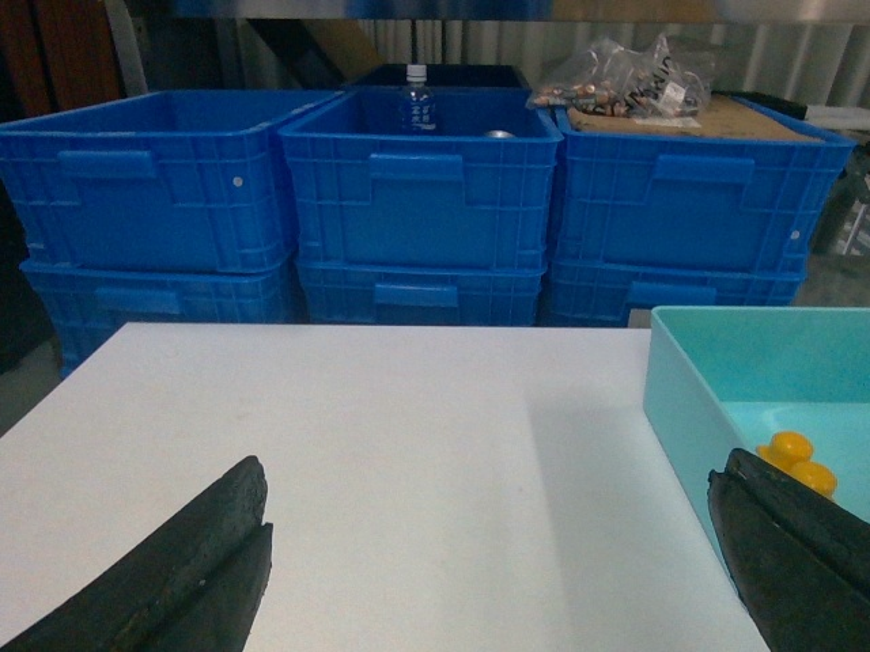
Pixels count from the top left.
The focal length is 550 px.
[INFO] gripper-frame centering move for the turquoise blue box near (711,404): 0.17 m to the right; 0.15 m down
